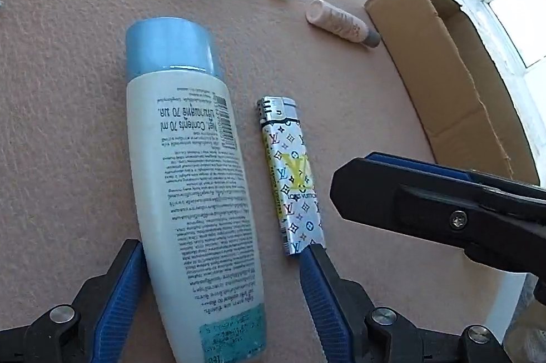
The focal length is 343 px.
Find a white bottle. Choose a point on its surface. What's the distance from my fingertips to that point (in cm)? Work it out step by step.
Where the fingertips would meet: at (224, 246), depth ≈ 13.1 cm
White bottle: at (193, 190), depth ≈ 11.5 cm
Forward = object depth - fingertip depth = 11.5 - 13.1 = -1.6 cm
Right of the fingertips ≈ -1.1 cm
Down from the fingertips ≈ -2.4 cm
Straight-line distance = sqrt(forward^2 + right^2 + down^2) = sqrt((-1.6)^2 + (-1.1)^2 + (-2.4)^2) = 3.1 cm
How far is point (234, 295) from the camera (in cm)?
11.3
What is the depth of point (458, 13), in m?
0.34
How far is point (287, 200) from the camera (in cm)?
15.5
